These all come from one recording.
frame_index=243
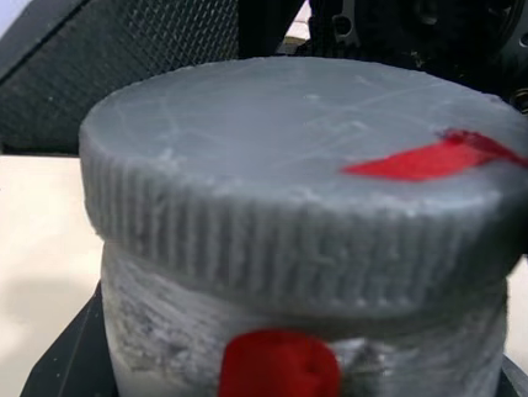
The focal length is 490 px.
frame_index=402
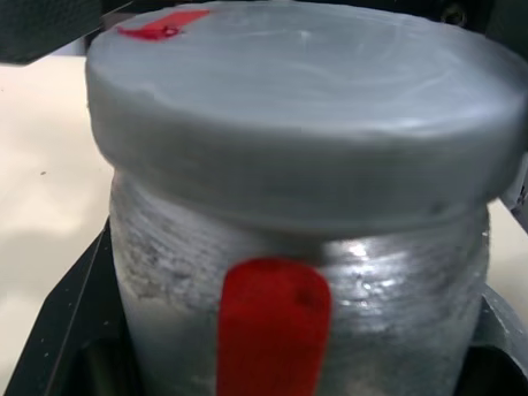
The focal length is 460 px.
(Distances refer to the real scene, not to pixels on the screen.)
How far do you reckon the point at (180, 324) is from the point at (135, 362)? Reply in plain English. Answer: The point at (135, 362) lies at a distance from the point at (180, 324) of about 0.012 metres.
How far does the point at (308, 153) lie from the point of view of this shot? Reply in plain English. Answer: From the lens, the point at (308, 153) is about 0.052 metres away.
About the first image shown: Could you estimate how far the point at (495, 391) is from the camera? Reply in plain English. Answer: The camera is separated from the point at (495, 391) by 0.062 metres.
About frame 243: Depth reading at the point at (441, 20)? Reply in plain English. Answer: The range from the camera to the point at (441, 20) is 0.103 metres.
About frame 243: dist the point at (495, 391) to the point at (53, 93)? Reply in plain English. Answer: The point at (495, 391) and the point at (53, 93) are 0.070 metres apart.
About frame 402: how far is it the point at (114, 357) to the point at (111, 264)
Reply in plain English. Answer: Taking depth into account, the point at (114, 357) and the point at (111, 264) are 0.015 metres apart.
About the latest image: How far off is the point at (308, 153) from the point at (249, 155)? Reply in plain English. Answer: The point at (308, 153) lies at a distance from the point at (249, 155) of about 0.007 metres.
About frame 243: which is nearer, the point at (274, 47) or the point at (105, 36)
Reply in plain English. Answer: Comparing the point at (274, 47) with the point at (105, 36), the nearer to the camera is the point at (105, 36).
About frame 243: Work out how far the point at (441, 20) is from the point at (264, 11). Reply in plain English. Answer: The direct distance between the point at (441, 20) and the point at (264, 11) works out to 0.036 metres.
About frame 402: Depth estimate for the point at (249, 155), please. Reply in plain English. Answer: The z-distance from the camera to the point at (249, 155) is 0.053 metres.
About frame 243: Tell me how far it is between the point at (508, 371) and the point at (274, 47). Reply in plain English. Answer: The direct distance between the point at (508, 371) and the point at (274, 47) works out to 0.079 metres.
